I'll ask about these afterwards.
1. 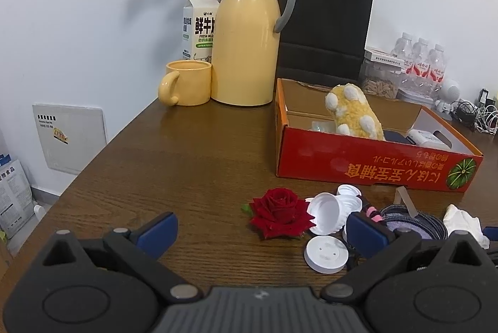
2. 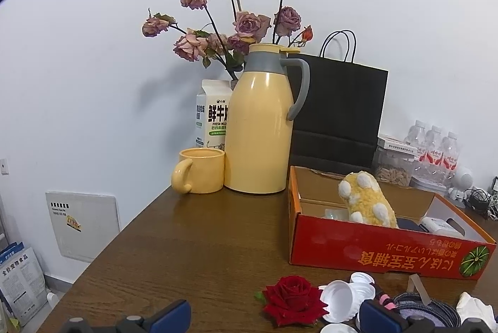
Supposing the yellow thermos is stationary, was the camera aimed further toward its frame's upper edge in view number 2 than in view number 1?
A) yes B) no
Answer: A
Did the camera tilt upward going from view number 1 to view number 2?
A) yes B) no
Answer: A
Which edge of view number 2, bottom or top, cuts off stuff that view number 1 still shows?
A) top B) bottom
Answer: B
